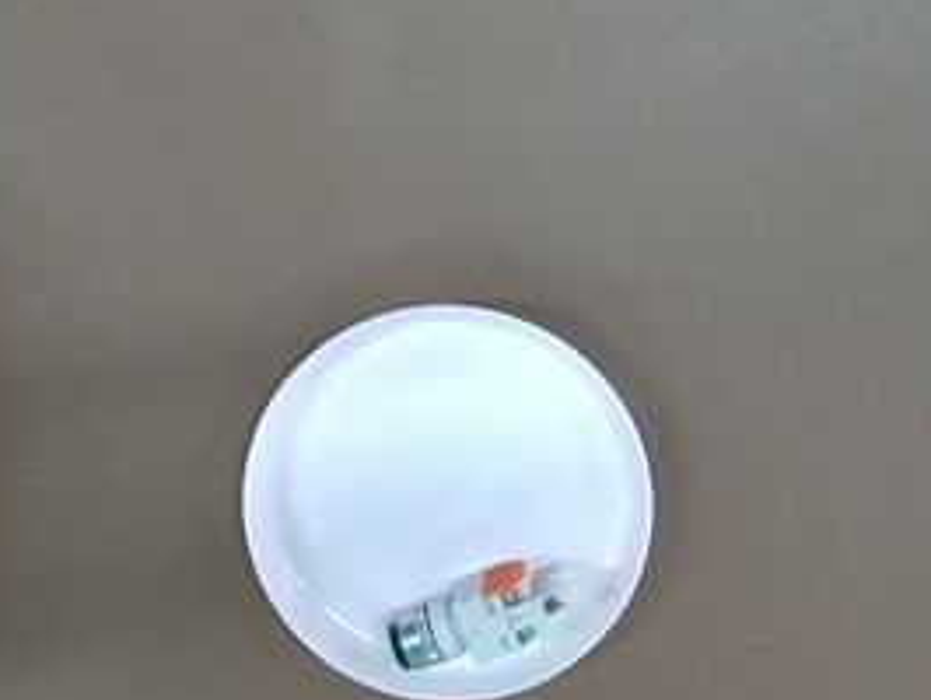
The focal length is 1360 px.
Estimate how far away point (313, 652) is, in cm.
64.1
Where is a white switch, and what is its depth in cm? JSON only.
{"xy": [477, 610], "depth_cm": 59.9}
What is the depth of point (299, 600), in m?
0.618
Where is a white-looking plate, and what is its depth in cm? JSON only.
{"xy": [421, 446], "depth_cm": 61.5}
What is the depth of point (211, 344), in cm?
62.1
